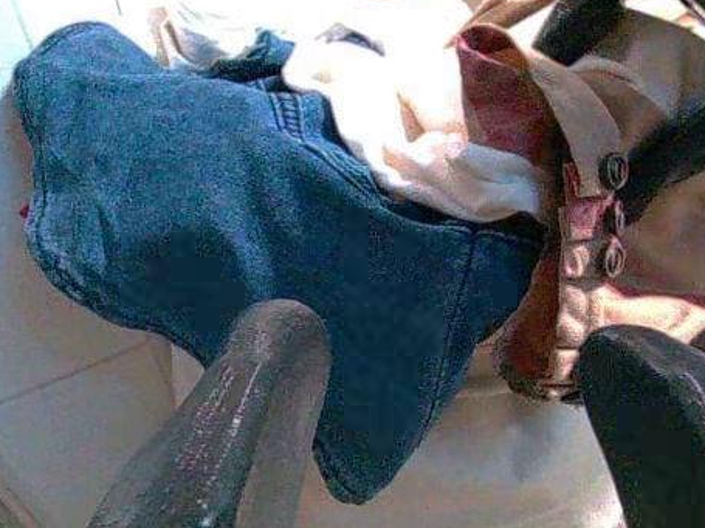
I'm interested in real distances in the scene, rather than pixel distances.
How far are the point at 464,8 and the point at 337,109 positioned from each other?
27.9cm

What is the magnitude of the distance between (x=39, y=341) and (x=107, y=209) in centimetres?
16.8

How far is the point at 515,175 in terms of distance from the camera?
19.0cm

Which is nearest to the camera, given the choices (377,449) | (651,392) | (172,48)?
(651,392)

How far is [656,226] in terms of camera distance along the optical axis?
209 millimetres

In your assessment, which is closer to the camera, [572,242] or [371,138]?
[572,242]

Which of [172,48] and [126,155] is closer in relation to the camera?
[126,155]

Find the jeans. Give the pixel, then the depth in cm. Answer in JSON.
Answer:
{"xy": [240, 220], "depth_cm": 23.1}

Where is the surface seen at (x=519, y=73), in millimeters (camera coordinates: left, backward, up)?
(-50, -186, 57)

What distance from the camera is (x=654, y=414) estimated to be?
7.6cm

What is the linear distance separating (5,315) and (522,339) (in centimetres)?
28.8

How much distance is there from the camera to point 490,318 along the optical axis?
0.202 meters

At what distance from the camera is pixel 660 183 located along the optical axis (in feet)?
0.637

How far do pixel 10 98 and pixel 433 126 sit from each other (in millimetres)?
195

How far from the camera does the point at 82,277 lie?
258mm

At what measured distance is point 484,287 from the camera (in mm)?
199

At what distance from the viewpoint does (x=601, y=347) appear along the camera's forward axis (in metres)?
0.095

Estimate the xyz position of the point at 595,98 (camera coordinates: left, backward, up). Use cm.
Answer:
(-7.1, -17.8, 4.8)
